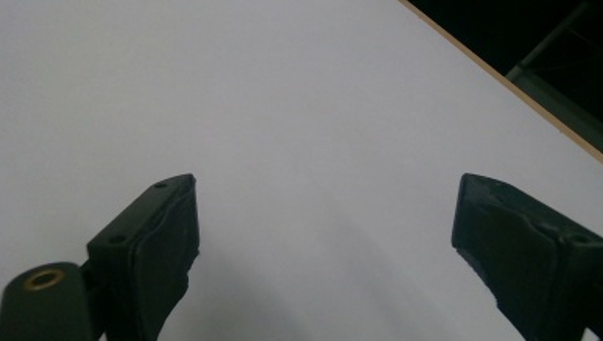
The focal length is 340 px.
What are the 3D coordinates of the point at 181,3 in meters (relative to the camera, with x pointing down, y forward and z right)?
(-0.114, 0.230, -0.082)

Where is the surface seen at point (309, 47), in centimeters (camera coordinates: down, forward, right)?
(-9.4, 25.9, 0.6)

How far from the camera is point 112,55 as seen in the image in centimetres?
17.4

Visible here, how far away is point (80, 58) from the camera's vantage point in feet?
0.54

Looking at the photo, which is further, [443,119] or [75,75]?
[443,119]

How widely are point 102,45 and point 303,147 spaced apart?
0.12 meters

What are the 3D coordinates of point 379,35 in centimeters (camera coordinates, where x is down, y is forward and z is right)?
(-13.1, 32.9, 7.5)

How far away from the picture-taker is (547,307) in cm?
6.7

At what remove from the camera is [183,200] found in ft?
0.27

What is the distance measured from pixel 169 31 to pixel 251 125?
84 millimetres

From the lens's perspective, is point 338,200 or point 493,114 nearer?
point 338,200

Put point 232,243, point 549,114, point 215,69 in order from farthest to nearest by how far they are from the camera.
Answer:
point 549,114 → point 215,69 → point 232,243

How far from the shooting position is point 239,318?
11.9cm

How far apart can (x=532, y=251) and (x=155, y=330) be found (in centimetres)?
7.8

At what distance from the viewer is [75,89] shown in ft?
0.50

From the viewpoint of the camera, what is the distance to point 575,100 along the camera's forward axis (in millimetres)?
1459

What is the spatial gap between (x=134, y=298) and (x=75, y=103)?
0.405ft

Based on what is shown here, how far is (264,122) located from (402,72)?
0.16 m

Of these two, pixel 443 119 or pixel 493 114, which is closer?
pixel 443 119

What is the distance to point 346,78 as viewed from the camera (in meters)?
0.25

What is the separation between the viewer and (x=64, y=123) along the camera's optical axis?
0.14m

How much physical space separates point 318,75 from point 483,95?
19.0 centimetres

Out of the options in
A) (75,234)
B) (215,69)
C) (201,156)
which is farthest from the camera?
(215,69)
